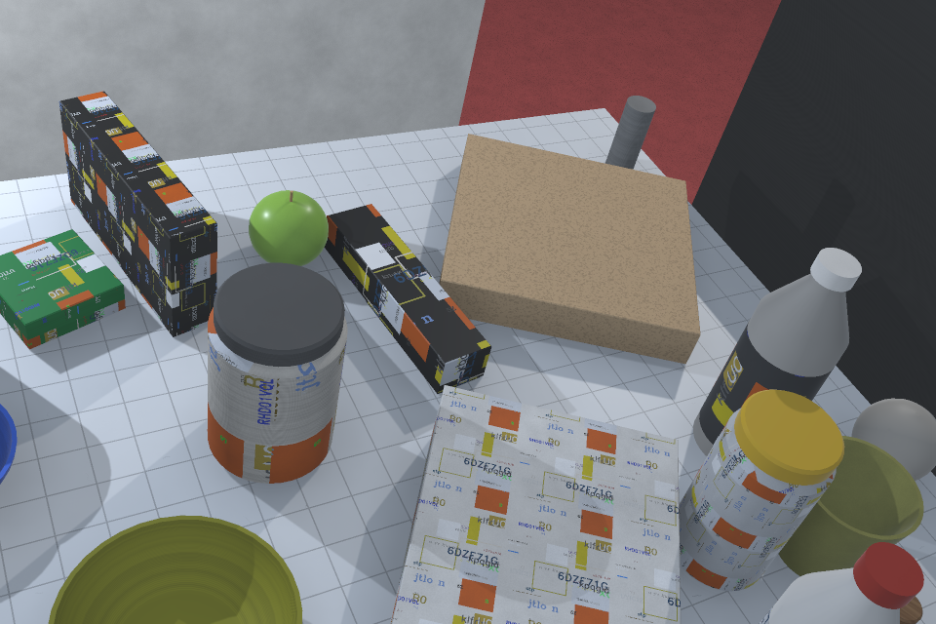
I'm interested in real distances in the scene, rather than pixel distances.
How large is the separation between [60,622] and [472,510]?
0.248 m

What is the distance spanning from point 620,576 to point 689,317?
0.949 feet

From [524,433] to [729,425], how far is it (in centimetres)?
13.8

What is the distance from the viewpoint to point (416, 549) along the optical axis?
599 mm

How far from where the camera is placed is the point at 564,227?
0.889m

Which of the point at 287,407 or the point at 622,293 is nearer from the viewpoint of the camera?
the point at 287,407

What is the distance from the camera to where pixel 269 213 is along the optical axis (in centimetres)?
80.2

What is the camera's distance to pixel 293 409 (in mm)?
629

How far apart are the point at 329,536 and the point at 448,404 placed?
0.121 metres

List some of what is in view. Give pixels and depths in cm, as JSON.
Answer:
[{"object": "box", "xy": [572, 250], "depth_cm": 86.9}]

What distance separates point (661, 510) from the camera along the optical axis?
654 mm

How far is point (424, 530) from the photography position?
60.9cm

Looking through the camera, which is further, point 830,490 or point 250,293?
point 830,490

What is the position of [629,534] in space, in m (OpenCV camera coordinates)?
(0.104, 0.144, 0.636)

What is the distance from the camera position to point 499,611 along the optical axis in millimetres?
580

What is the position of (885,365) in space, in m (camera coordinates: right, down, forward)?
(0.469, 0.060, 1.107)

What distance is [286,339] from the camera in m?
0.600

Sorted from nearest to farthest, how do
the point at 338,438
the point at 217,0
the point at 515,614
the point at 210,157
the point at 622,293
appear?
the point at 515,614
the point at 338,438
the point at 622,293
the point at 210,157
the point at 217,0
